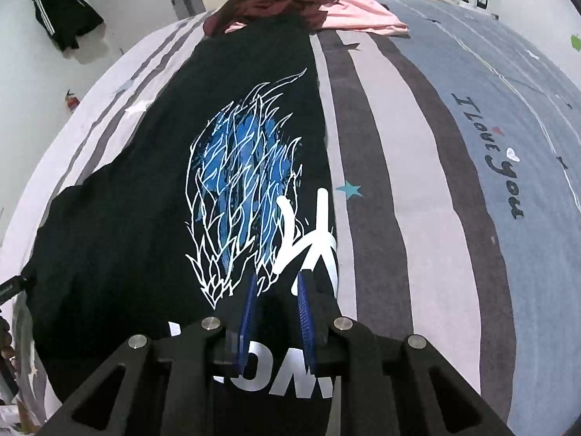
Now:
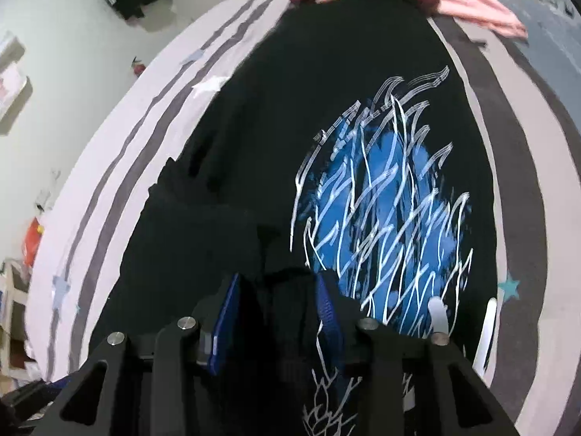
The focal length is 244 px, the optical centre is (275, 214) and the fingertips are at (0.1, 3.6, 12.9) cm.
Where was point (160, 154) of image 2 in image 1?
[101, 163]
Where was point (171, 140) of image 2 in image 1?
[110, 151]
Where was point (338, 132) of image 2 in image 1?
[217, 120]
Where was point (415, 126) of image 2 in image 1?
[268, 109]
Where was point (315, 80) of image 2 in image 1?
[210, 94]
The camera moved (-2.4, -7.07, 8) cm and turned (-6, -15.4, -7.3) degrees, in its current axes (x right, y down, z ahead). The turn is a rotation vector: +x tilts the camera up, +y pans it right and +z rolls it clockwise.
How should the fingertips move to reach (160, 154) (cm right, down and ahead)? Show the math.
In image 1: (101, 163)
Lens distortion: too large to triangulate
Depth ≈ 27.3 cm
Right of the camera ≈ -14.3 cm
Down from the camera ≈ -7.5 cm
From the fingertips = (right, down, depth) - fingertips = (-14.3, -7.5, 27.3) - (0.1, 3.6, 12.9) = (-14.4, -11.1, 14.4) cm
Is that point where the fingertips would close? no
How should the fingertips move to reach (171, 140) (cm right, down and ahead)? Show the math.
In image 1: (110, 151)
Lens distortion: too large to triangulate
Depth ≈ 27.9 cm
Right of the camera ≈ -13.3 cm
Down from the camera ≈ -9.4 cm
From the fingertips = (right, down, depth) - fingertips = (-13.3, -9.4, 27.9) - (0.1, 3.6, 12.9) = (-13.4, -13.0, 15.0) cm
Is that point where the fingertips would close? no
